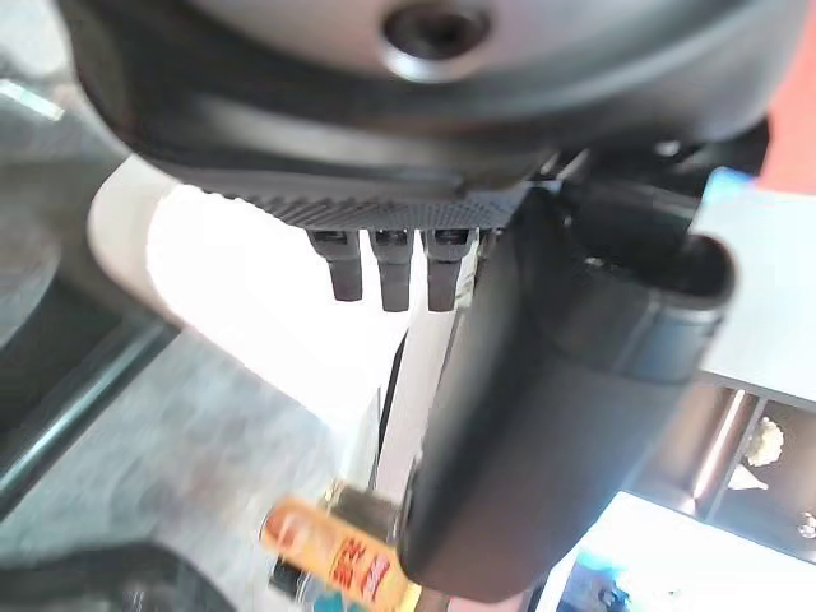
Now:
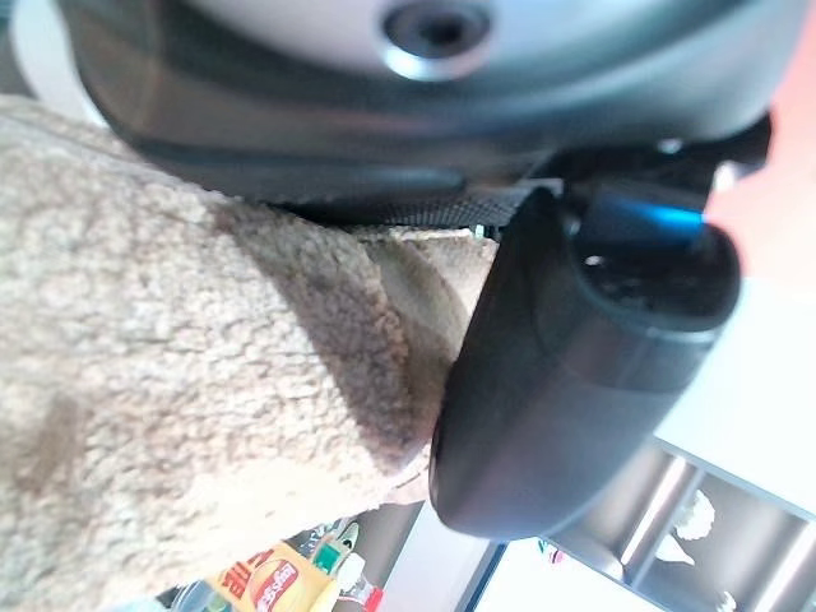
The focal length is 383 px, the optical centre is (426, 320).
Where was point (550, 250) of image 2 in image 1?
on the gripper
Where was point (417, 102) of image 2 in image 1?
on the gripper
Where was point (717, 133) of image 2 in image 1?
on the gripper
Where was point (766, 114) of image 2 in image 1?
on the gripper
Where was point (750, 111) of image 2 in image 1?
on the gripper
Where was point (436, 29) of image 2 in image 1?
on the gripper
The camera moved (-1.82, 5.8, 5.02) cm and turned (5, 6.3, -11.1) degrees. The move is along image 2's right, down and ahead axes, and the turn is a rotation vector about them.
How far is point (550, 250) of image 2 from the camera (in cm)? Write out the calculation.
Same point in image 1: it moves with the camera, so can't triangulate
Depth ~ 5.6 cm
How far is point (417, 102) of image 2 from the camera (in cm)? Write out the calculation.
Same point in image 1: it moves with the camera, so can't triangulate
Depth ~ 4.7 cm
